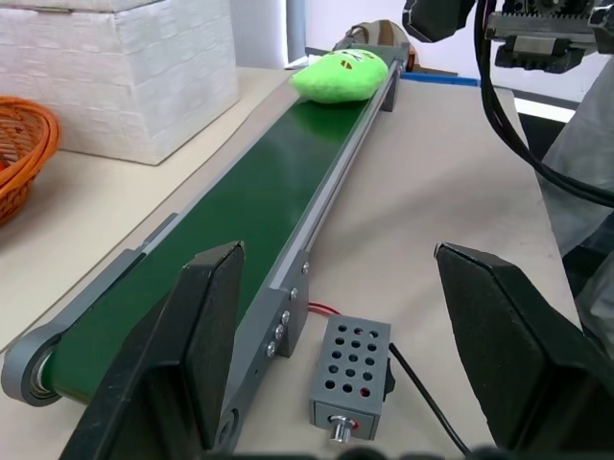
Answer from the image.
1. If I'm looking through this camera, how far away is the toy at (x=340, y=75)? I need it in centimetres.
40.4 centimeters
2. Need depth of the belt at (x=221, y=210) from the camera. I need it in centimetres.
26.9 centimeters
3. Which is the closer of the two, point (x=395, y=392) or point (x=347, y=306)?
Point (x=395, y=392)
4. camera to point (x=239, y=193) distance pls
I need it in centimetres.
28.6 centimeters
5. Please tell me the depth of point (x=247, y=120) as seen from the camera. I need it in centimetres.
52.0 centimeters
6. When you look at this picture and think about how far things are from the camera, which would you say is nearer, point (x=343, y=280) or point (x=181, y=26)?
Point (x=343, y=280)
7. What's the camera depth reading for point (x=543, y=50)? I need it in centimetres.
19.4 centimeters
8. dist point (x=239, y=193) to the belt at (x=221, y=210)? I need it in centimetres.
2.4 centimeters
